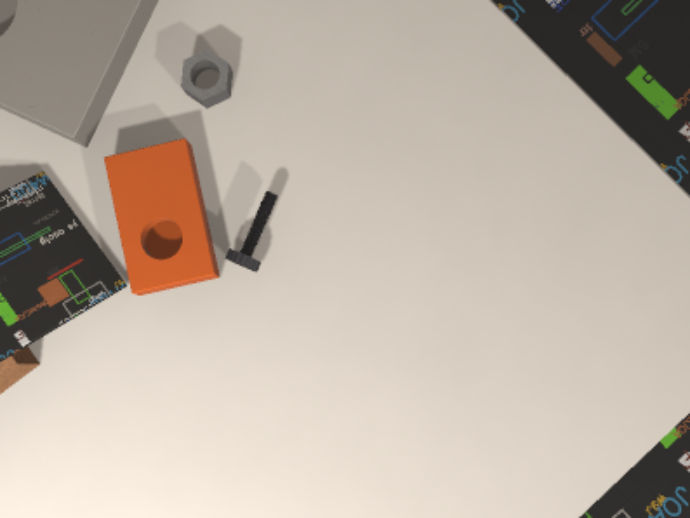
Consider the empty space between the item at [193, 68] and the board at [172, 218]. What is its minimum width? Approximately 2.3 cm
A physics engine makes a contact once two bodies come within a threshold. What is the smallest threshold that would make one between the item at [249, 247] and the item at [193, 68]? Approximately 6.0 cm
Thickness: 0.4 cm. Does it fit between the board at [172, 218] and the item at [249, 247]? Yes
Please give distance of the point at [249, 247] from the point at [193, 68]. Approximately 10.6 cm
